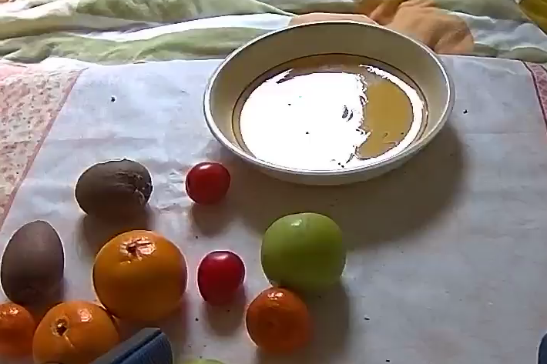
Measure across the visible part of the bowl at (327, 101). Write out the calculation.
Actual size ≈ 19.9 cm
Opposite edges: (204, 102), (452, 102)
Size in the image = 452 − 204 = 248 px
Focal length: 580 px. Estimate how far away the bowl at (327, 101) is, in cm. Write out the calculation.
Depth = focal length × actual size ÷ size in the image = 580 × 19.9 ÷ 248 = 46.5 cm
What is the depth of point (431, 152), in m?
0.455
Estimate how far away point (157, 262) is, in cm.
33.6
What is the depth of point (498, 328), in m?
0.349
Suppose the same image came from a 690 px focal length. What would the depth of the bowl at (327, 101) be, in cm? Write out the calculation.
Depth = focal length × actual size ÷ size in the image = 690 × 19.9 ÷ 248 = 55.4 cm
